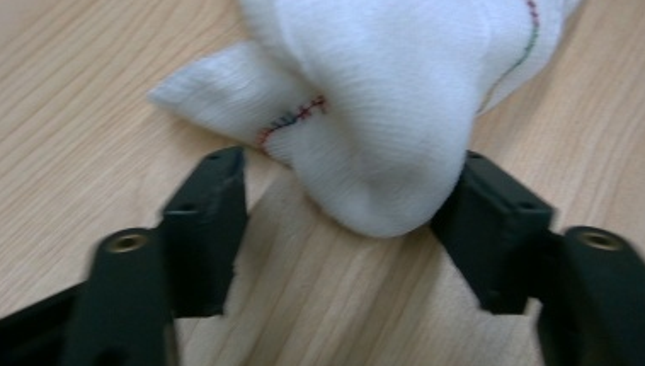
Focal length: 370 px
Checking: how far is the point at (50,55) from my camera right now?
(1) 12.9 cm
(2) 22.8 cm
1
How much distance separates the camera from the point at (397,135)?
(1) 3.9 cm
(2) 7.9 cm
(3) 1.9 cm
2
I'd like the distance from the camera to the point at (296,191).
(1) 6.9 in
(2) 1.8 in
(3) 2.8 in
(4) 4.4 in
4
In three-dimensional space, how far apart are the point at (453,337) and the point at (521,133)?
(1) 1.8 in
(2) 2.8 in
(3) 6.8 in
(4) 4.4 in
2
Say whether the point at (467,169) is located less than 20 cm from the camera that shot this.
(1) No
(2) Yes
2
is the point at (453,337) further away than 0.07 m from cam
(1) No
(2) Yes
2
